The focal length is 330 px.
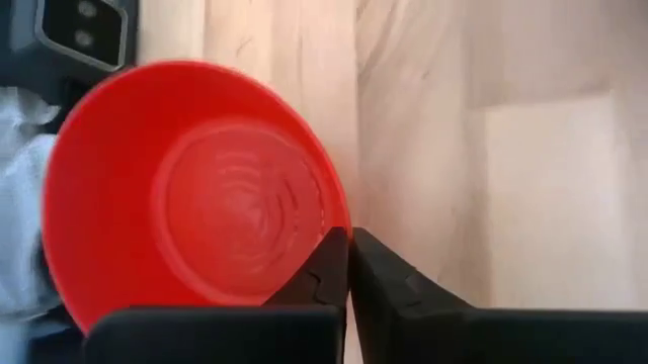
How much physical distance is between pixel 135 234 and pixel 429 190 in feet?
0.428

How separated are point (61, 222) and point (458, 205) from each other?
0.158m

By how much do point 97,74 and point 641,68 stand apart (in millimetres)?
261

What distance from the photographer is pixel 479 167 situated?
131 mm

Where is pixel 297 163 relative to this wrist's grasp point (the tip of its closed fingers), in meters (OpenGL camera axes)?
(-0.021, 0.027, -0.031)

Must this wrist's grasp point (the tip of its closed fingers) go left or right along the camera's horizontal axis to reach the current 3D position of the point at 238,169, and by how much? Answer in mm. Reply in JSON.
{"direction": "left", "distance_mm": 47}

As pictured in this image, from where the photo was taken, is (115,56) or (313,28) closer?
(313,28)

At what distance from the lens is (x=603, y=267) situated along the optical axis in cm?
11.2

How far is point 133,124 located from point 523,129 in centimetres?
15.5

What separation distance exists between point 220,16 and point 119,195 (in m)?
0.122

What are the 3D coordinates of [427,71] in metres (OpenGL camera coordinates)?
(0.047, 0.050, -0.144)

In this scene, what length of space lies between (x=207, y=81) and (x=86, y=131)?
0.051m

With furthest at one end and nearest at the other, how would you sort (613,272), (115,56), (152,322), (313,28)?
(115,56) > (313,28) > (613,272) > (152,322)

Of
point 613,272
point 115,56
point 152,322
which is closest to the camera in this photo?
point 152,322

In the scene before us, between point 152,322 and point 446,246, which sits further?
point 446,246

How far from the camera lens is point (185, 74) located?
119 mm

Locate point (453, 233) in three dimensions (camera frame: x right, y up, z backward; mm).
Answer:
(53, -20, -132)

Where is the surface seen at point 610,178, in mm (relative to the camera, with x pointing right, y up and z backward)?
(102, 2, -114)

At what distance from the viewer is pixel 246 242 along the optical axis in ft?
0.485

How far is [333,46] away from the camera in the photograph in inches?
6.43

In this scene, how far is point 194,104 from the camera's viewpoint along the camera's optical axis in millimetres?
133

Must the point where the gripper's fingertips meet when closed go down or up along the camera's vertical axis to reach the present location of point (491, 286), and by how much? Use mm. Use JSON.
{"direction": "down", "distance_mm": 21}

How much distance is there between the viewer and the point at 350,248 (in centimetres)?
9.1

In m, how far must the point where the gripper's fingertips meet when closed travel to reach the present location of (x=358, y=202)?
0.042

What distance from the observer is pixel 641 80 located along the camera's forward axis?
114 millimetres

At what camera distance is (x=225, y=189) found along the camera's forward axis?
0.486 ft

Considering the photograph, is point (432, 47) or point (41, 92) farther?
point (41, 92)
